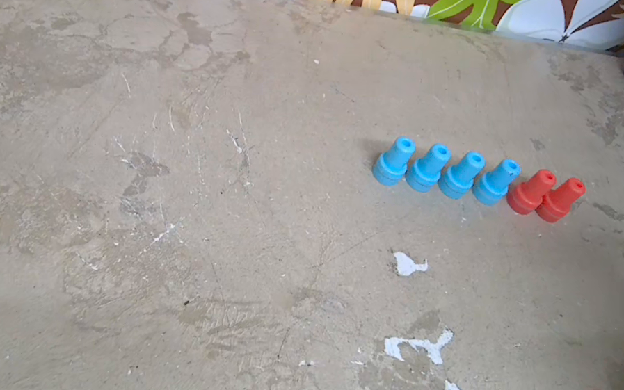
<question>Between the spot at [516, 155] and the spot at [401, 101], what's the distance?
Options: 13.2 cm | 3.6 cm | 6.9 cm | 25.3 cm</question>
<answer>13.2 cm</answer>
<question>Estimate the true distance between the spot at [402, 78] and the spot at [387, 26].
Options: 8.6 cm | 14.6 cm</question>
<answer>8.6 cm</answer>
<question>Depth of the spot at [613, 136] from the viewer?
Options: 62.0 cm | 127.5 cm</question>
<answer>62.0 cm</answer>
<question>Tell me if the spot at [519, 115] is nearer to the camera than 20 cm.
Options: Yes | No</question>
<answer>No</answer>
